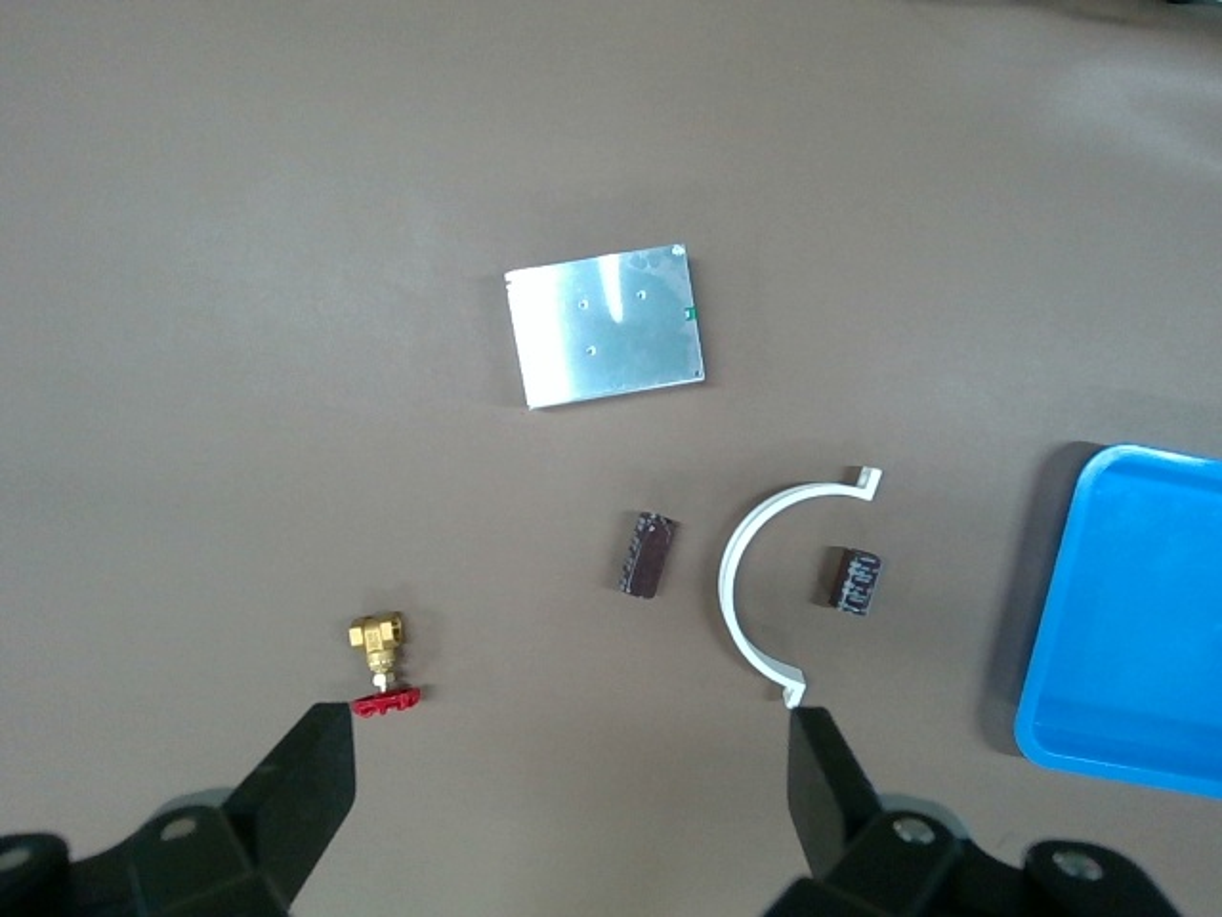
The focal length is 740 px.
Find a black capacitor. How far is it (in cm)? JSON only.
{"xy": [854, 579], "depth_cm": 56.6}
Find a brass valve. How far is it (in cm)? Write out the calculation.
Pixel: (382, 660)
Endpoints: (373, 615), (384, 690)
Span in pixels = sqrt((384 - 373)^2 + (690 - 615)^2) = 76 px
Actual span: about 6.0 cm
Depth = focal length * actual span / span in pixels = 740 * 6.0 / 76 = 58.4 cm
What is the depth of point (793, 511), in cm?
58.9
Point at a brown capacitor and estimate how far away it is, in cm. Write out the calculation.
Pixel: (648, 553)
Endpoints: (635, 595), (659, 514)
Span in pixels = sqrt((659 - 635)^2 + (595 - 514)^2) = 84 px
Actual span: about 6.5 cm
Depth = focal length * actual span / span in pixels = 740 * 6.5 / 84 = 57.3 cm
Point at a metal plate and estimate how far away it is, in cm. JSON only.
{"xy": [606, 323], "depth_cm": 53.1}
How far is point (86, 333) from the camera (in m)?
0.560
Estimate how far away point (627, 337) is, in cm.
53.3
